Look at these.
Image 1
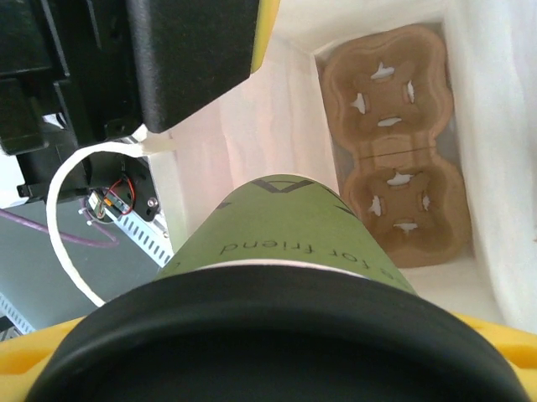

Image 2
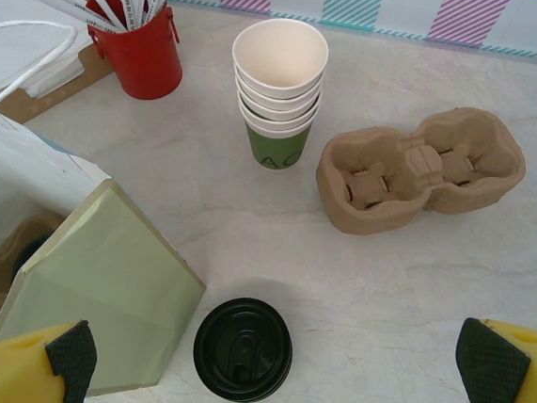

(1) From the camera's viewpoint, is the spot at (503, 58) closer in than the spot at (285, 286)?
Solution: No
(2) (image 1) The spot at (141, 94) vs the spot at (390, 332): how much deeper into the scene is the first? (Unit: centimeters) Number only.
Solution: 3.9
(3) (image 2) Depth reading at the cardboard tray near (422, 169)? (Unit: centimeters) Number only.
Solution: 38.1
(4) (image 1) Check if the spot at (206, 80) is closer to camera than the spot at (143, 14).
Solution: No
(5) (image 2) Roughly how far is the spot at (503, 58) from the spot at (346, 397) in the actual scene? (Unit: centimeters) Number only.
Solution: 55.1
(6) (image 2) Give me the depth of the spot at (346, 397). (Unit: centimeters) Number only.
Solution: 37.0
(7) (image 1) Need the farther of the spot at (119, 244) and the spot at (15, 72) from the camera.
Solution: spot at (119, 244)
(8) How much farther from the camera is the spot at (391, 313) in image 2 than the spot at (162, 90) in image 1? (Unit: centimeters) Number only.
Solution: 31.5
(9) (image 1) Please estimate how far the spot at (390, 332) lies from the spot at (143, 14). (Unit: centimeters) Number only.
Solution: 8.4
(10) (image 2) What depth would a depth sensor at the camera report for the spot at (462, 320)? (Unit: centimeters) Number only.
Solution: 40.3
